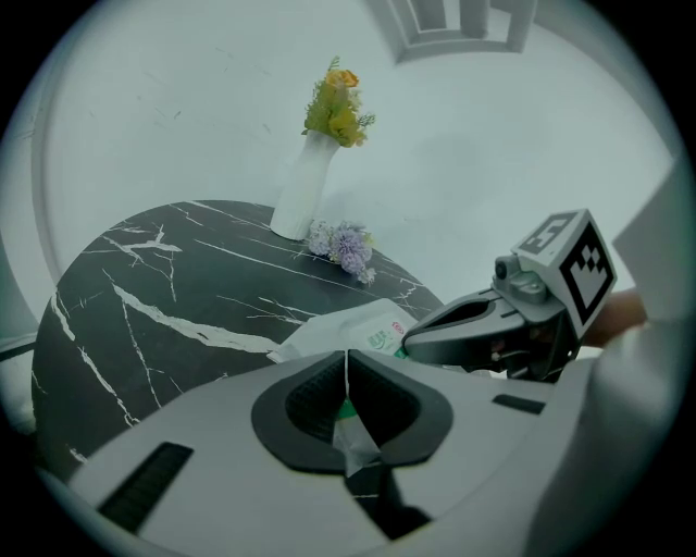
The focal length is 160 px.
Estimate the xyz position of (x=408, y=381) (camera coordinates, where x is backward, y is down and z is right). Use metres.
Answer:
(-0.066, 0.050, 0.028)

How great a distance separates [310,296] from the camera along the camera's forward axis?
9.13 inches

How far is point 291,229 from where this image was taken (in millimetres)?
355

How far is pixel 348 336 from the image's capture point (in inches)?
5.34

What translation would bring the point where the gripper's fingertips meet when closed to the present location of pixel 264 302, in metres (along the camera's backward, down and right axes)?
(-0.070, -0.020, -0.105)

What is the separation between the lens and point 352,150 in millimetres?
652

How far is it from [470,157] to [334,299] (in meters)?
0.694

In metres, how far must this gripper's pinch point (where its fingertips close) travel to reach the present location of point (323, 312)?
0.113

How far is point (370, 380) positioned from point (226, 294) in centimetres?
17.3

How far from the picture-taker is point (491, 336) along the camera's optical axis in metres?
0.091

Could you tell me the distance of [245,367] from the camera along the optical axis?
0.112 meters

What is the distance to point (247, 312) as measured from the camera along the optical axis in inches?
6.17

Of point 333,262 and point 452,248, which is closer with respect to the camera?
point 333,262

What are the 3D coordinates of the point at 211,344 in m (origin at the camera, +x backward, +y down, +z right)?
(-0.110, 0.059, -0.116)

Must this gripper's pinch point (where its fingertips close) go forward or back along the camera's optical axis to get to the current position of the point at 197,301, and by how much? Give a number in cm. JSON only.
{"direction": "forward", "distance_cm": 2.1}

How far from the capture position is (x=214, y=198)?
1.192 ft

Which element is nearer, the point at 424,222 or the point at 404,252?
the point at 424,222

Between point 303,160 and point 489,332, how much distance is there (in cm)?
40.0

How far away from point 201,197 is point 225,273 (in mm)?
346

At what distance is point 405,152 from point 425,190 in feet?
0.615

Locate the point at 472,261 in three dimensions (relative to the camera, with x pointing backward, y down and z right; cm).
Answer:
(-50.9, -4.8, 45.6)

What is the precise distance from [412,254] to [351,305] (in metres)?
0.455

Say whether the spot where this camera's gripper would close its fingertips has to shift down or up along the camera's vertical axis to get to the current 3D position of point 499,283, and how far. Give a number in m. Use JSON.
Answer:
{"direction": "up", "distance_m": 0.045}

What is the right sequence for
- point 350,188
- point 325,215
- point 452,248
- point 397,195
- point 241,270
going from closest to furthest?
point 241,270, point 452,248, point 397,195, point 350,188, point 325,215

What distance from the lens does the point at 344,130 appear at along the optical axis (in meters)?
0.266

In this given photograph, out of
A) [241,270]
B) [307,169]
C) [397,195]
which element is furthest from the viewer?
[397,195]

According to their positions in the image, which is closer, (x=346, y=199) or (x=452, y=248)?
(x=452, y=248)
